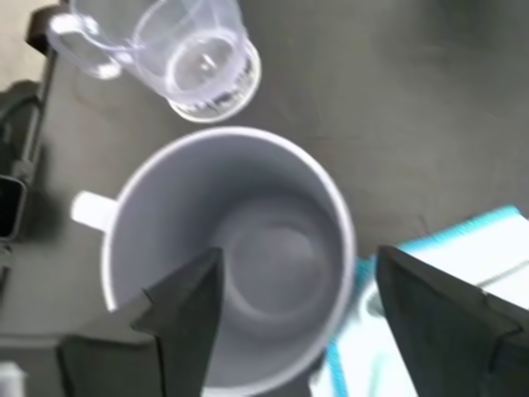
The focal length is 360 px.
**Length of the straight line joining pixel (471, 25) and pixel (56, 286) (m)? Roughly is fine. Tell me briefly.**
About 0.30 m.

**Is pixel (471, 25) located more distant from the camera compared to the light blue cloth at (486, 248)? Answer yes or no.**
yes

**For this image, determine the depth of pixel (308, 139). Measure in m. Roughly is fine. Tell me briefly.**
Roughly 0.21 m.

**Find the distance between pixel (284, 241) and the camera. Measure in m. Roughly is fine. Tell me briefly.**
0.20 m from the camera.

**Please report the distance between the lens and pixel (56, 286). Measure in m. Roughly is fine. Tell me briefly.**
Approximately 0.23 m.

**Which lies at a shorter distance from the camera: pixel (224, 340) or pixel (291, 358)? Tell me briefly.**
Pixel (291, 358).

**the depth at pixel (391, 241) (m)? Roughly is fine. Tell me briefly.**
It's about 0.18 m away.

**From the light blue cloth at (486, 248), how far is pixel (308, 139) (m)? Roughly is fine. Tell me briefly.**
It comes to 0.11 m.

